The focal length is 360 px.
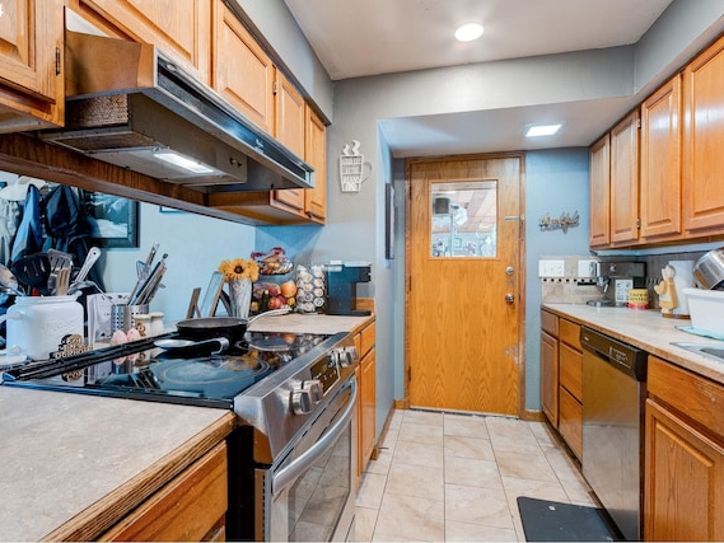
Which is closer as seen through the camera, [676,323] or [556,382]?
[676,323]

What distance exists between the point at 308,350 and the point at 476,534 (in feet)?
3.76

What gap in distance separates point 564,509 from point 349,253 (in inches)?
67.0

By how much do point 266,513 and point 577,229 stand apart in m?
2.87

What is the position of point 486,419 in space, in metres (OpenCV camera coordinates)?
(0.97, 1.15, 2.83)

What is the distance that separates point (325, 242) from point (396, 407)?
5.21 feet

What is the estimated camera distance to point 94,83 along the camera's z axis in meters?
0.71

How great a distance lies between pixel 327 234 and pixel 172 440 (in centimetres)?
180

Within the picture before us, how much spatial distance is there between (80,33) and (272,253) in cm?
152

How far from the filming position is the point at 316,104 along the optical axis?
2.06 meters

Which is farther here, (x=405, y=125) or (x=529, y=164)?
(x=529, y=164)

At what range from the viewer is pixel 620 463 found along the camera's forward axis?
1525mm

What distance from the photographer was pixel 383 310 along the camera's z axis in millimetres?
2533

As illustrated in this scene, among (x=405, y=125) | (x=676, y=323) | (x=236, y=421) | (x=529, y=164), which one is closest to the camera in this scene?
(x=236, y=421)

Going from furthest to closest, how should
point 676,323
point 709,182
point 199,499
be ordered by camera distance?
point 676,323, point 709,182, point 199,499

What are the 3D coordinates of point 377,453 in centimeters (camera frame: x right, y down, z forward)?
(9, 112, 221)

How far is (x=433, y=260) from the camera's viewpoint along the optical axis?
300cm

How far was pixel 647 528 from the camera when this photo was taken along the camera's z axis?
135 centimetres

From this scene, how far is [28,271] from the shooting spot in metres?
1.02

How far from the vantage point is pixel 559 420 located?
2363 millimetres

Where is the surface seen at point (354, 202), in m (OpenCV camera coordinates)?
(-0.05, -0.43, 2.26)

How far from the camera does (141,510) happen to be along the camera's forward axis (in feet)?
1.51

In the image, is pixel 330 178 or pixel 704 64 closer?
pixel 704 64
